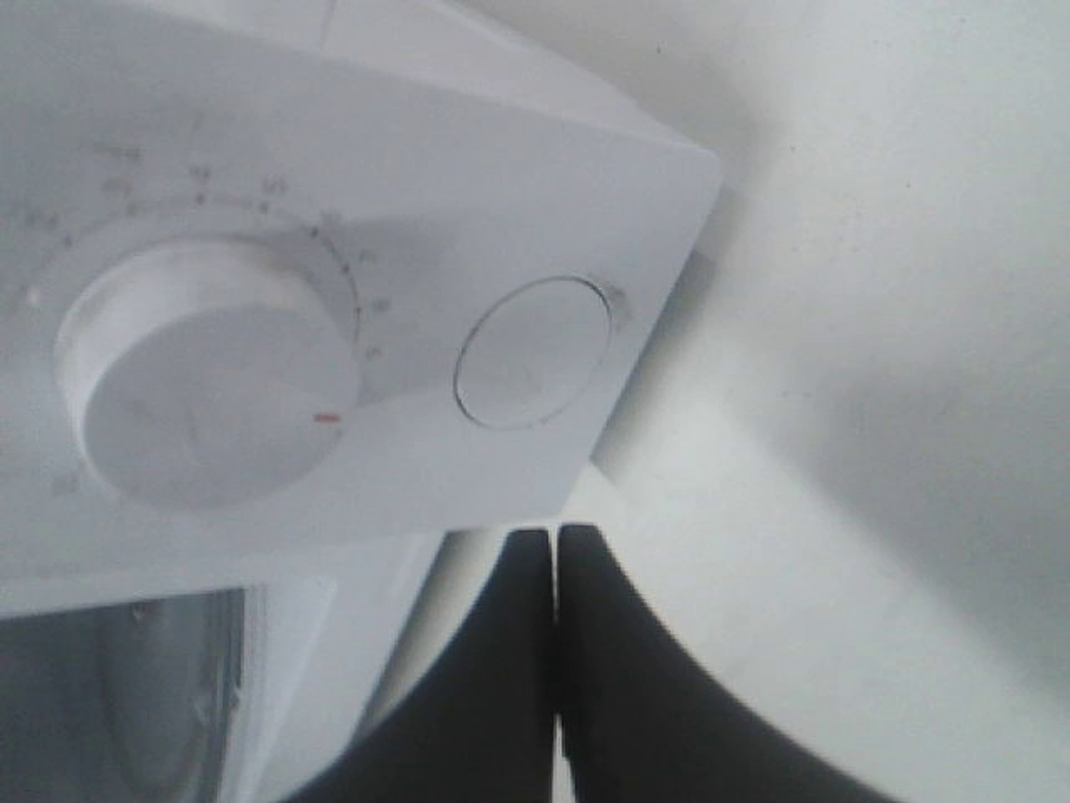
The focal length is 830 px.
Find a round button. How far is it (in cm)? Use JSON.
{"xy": [535, 352], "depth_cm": 15.7}
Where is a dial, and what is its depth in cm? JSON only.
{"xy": [209, 377], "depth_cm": 11.0}
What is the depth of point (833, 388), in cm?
16.1
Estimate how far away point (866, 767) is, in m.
0.150
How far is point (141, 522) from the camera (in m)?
0.138
